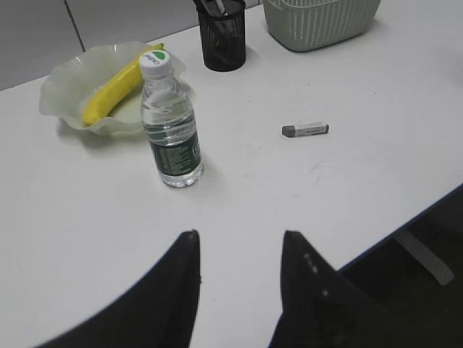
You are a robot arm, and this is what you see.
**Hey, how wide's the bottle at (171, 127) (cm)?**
5.5

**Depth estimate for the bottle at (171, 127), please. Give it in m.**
0.380

